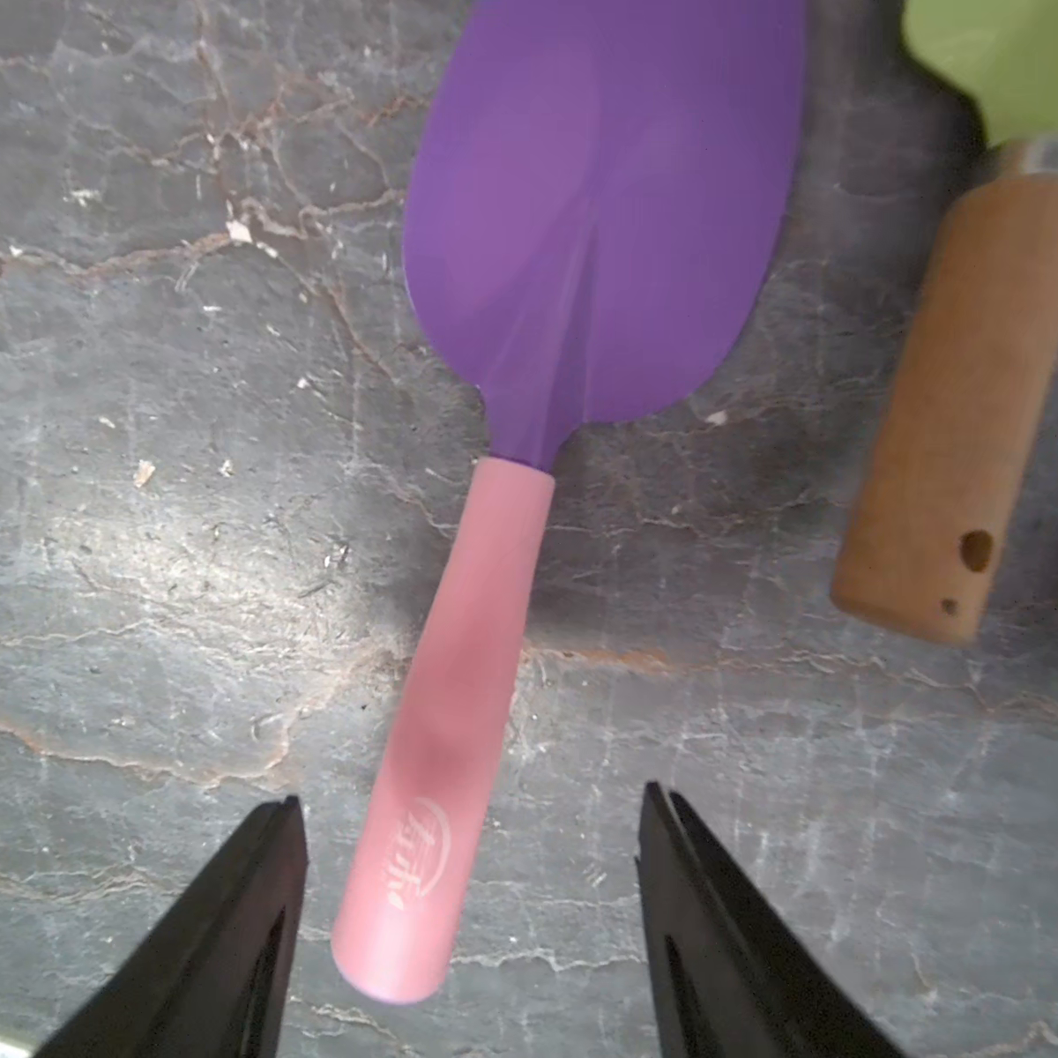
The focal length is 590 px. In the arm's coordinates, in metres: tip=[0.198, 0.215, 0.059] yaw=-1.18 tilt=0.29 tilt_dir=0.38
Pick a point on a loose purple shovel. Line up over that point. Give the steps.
Loose purple shovel: at (591, 229)
Going straight down, the gripper lands at: (464, 767)
Error right in the picture ≈ 0.025 m
Error up in the picture ≈ 0.098 m
Picture right, in the arm's axes = (cos(yaw), sin(yaw)) = (cos(-1.18), sin(-1.18)) = (0.381, -0.925)
Picture up, in the arm's axes = (-sin(yaw), cos(yaw)) = (0.925, 0.381)
Move = error right · picture right + error up · picture up = 0.025 · (0.381, -0.925) + 0.098 · (0.925, 0.381) = (0.100, 0.014) m
Goal = tip + move = (0.198, 0.215) + (0.100, 0.014) = (0.298, 0.229) m
Distance to move = √(0.100² + 0.014²) = 0.101 m
Lined up before moving (within 0.02 m)? 0.101 ≥ 0.02, so no
